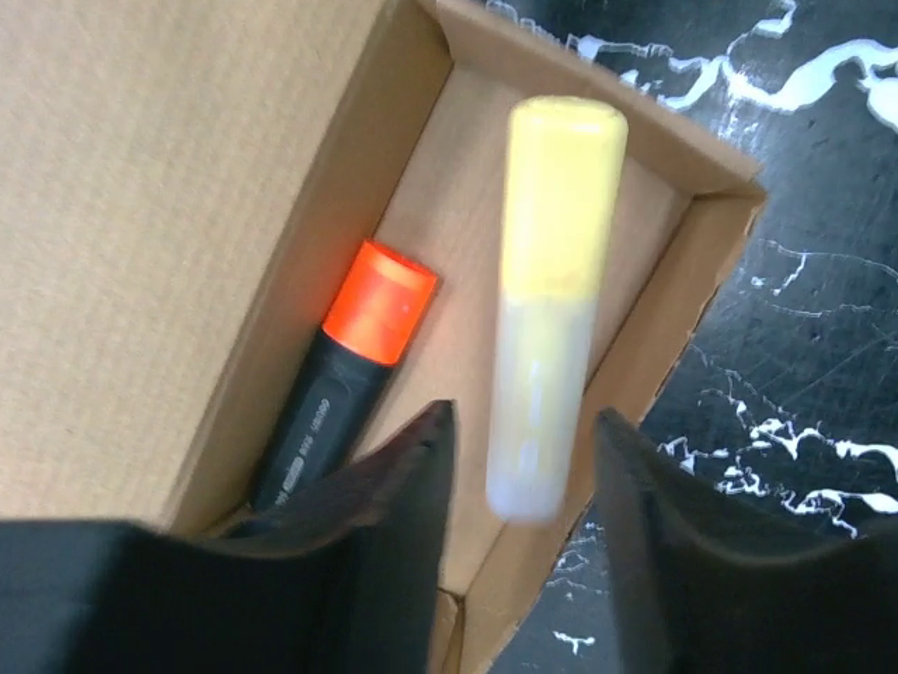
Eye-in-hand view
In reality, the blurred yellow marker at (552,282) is 21 mm wide.
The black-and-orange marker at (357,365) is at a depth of 196 mm.
